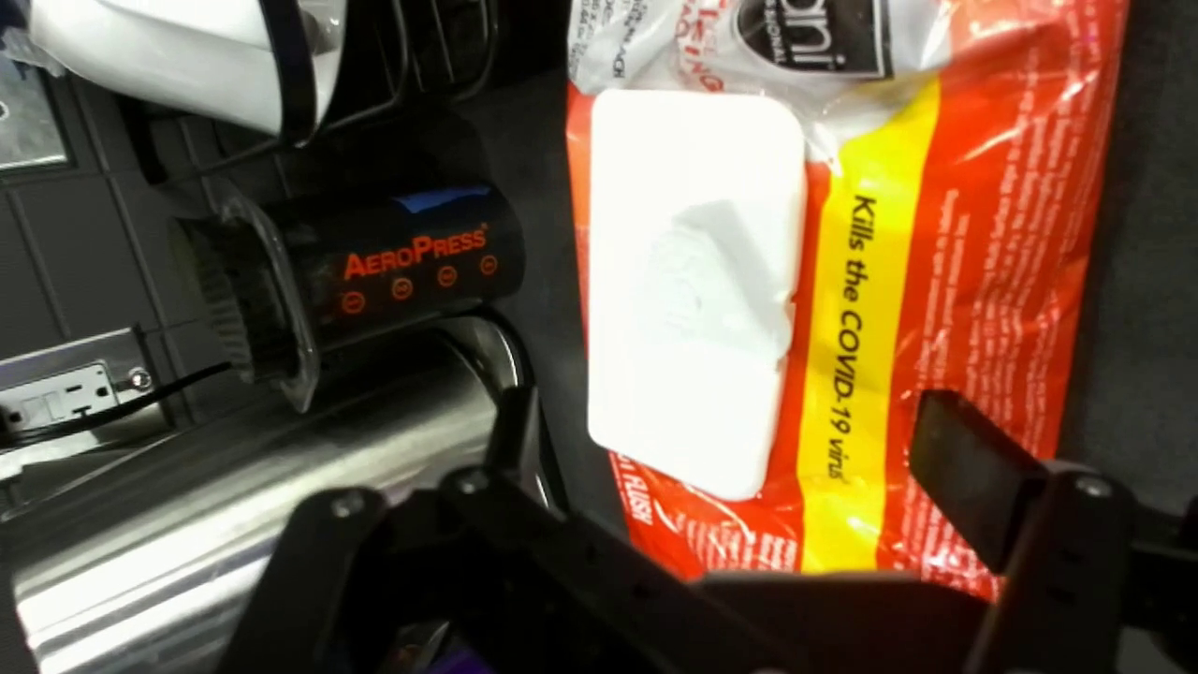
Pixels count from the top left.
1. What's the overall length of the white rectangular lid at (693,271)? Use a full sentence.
Measured end to end, the white rectangular lid at (693,271) is approximately 0.110 meters.
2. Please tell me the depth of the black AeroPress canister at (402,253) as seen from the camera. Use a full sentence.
The black AeroPress canister at (402,253) lies at roughly 0.308 meters from the camera.
